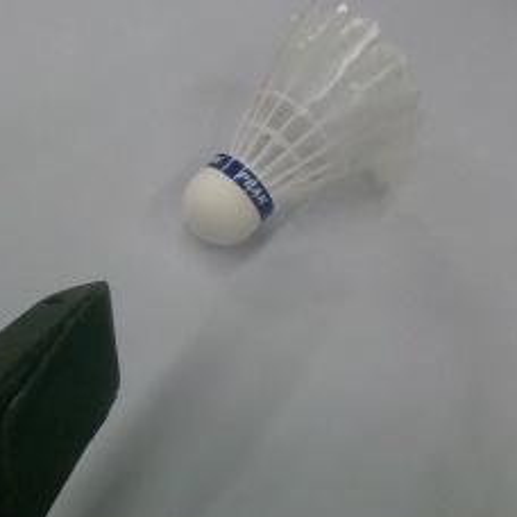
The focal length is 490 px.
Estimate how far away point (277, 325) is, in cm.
15.7
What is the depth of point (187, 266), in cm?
16.0
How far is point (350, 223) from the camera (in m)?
0.186
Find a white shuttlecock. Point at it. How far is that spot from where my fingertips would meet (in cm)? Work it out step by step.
Where the fingertips would meet: pixel (323, 305), depth ≈ 11.4 cm
White shuttlecock: pixel (332, 109), depth ≈ 15.2 cm
Ahead = object depth - fingertip depth = 15.2 - 11.4 = 3.8 cm
Right of the fingertips ≈ 0.6 cm
Down from the fingertips ≈ -5.8 cm
Total distance = √(ahead² + right² + down²) = √(3.8² + 0.6² + (-5.8)²) = 7.0 cm
